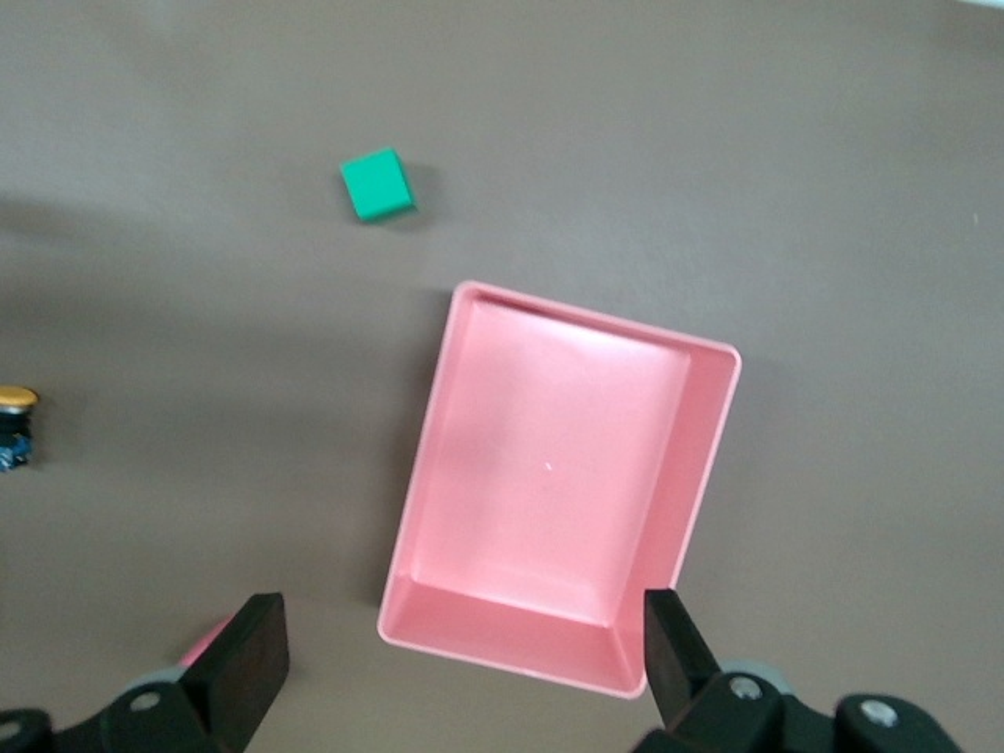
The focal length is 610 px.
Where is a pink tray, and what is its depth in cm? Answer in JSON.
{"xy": [573, 427], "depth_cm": 60.1}
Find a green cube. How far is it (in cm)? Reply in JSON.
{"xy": [374, 176], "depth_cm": 52.3}
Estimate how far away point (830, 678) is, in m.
0.633
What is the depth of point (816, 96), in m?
0.559
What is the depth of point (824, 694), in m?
0.636
